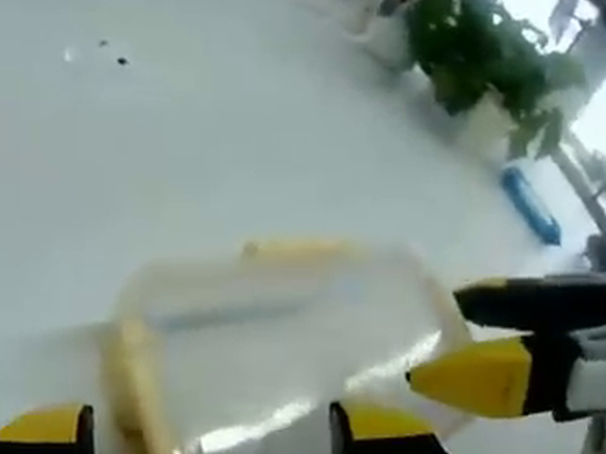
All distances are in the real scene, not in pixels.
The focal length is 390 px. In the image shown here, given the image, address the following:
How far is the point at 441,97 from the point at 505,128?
124mm

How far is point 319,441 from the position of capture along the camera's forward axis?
7.38 inches

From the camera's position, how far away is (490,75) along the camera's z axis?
54.9 centimetres

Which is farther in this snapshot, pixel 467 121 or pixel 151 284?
pixel 467 121

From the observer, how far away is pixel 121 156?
24.1 centimetres

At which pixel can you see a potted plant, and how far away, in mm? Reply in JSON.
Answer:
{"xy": [490, 54], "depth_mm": 530}

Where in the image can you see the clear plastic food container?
[267, 380]

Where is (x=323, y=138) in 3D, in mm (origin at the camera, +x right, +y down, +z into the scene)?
(23, -91, 400)

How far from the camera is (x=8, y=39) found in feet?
0.816

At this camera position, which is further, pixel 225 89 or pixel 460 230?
pixel 460 230

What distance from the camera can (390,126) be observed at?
0.531 m

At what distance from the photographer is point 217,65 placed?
1.277 feet

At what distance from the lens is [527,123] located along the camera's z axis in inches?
24.19

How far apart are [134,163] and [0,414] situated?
18.0 centimetres

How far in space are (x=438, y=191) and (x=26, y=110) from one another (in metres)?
0.455

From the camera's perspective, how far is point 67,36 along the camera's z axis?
11.59 inches

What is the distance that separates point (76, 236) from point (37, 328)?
60 mm

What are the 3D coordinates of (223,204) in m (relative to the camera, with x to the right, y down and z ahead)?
(-0.054, -0.015, 0.266)

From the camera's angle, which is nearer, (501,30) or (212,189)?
(212,189)
